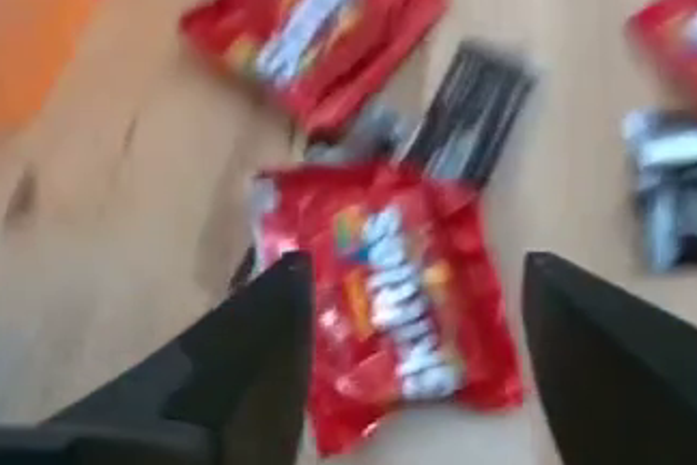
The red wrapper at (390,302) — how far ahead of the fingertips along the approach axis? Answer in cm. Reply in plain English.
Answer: In the pointing direction, the distance still to close between the jaws and the red wrapper at (390,302) is 7.8 cm.
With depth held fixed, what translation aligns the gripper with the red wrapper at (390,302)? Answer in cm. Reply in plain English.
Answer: Pointing the fingers straight at the red wrapper at (390,302) calls for a shift of 0.1 cm to the left and 5.2 cm down.
